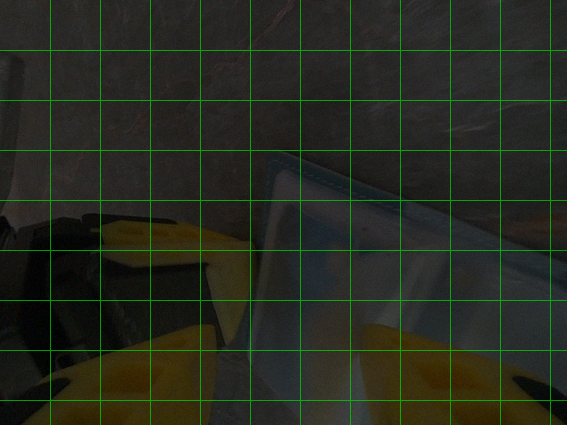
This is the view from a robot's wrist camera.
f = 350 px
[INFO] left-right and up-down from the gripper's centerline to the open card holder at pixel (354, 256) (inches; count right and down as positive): (1, 0)
